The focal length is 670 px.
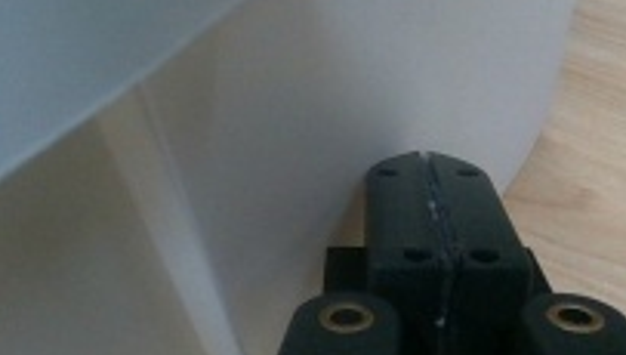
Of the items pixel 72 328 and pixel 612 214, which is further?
pixel 612 214

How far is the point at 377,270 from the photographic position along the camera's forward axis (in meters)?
0.078

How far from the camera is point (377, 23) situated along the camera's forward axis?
0.088 m

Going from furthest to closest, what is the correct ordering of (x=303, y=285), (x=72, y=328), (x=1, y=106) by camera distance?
1. (x=303, y=285)
2. (x=72, y=328)
3. (x=1, y=106)

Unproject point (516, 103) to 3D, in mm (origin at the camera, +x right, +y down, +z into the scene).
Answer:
(50, -18, 163)

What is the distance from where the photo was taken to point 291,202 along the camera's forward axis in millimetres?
88

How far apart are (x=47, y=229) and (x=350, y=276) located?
3.9cm

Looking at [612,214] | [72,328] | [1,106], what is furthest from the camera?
[612,214]

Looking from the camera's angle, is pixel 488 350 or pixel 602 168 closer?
pixel 488 350

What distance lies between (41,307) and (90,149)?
0.057 ft

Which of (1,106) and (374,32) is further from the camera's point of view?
(374,32)

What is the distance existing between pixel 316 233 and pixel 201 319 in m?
0.020

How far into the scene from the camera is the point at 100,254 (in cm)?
7.3

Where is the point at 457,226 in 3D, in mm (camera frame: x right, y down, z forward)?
(19, 6, 85)

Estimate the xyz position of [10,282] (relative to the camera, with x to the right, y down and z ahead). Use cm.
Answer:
(-2.9, 1.0, 6.7)

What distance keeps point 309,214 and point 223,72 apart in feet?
0.093

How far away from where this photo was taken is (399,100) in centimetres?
9.9

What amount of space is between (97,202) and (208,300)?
22 millimetres

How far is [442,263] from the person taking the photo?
0.253 ft

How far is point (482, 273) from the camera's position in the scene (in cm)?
7.6

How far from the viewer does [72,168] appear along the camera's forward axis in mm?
67

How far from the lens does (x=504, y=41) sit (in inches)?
5.37
